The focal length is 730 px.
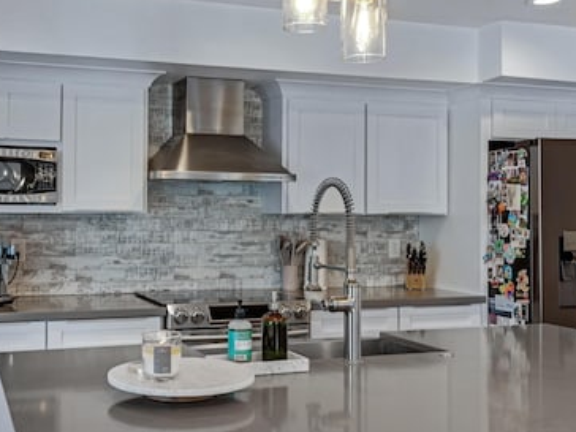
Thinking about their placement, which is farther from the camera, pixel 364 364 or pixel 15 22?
pixel 15 22

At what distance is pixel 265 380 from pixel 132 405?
418 mm

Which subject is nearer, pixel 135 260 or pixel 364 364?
pixel 364 364

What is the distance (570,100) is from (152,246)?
8.90 ft

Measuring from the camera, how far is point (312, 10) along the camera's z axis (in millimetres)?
1811

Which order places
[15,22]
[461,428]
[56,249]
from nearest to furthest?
[461,428] < [15,22] < [56,249]

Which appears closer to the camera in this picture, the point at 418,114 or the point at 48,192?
the point at 48,192

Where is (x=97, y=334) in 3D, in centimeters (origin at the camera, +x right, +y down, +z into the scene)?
(-91, 57, 339)

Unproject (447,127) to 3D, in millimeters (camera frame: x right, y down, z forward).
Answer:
(967, -544, 4610)

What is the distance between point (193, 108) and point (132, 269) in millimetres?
978

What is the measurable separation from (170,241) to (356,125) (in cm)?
129

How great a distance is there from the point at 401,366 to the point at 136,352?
2.60 ft

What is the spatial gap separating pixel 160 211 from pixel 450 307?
174 cm

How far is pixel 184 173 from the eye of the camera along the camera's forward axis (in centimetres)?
372

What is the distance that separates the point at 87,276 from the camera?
3.96m

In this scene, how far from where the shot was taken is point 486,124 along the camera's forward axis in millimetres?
4395

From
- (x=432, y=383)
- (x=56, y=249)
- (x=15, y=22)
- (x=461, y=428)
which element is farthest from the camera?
(x=56, y=249)

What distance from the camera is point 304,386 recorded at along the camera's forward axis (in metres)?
1.85

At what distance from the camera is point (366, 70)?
4008 mm

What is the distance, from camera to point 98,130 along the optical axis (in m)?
3.70

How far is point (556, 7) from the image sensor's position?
154 inches

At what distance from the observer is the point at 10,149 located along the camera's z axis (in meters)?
3.48

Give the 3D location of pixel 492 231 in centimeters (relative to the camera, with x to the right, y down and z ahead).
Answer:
(117, 9, 436)
